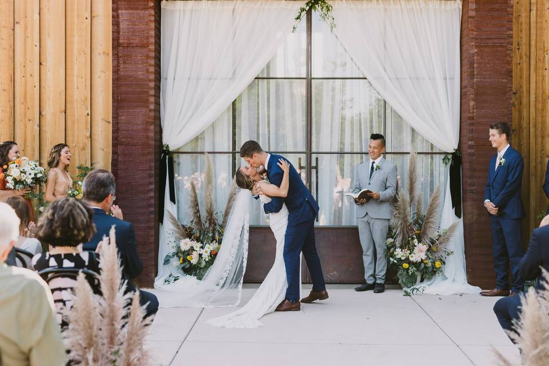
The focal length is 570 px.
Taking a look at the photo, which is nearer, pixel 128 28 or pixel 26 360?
pixel 26 360

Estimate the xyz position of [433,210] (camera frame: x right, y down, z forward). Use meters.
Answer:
(1.72, 0.29, 6.16)

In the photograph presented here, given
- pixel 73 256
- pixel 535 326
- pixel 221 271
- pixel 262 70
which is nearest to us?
pixel 535 326

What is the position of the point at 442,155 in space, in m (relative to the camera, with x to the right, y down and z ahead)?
(1.95, -0.32, 6.57)

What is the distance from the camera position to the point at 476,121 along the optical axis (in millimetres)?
6211

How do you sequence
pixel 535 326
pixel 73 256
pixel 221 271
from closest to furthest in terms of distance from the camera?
pixel 535 326 → pixel 73 256 → pixel 221 271

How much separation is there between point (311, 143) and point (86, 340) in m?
4.84

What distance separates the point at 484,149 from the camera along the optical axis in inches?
245

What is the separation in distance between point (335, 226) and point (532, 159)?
2289 millimetres

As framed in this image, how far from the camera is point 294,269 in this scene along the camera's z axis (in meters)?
5.30

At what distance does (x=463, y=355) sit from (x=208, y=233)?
10.6 ft

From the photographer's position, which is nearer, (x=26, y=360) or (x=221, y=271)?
(x=26, y=360)

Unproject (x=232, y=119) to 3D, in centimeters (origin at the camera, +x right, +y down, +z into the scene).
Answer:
(-49, -75, 667)

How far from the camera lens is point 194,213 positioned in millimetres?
6371

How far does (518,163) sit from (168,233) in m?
3.82

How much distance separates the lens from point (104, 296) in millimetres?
2078

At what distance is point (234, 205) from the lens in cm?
611

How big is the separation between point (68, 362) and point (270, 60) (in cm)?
501

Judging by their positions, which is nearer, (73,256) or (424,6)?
(73,256)

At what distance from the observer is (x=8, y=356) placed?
1846mm

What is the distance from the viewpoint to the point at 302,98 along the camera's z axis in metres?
6.64

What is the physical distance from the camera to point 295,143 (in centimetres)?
664

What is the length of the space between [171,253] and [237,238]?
121 centimetres
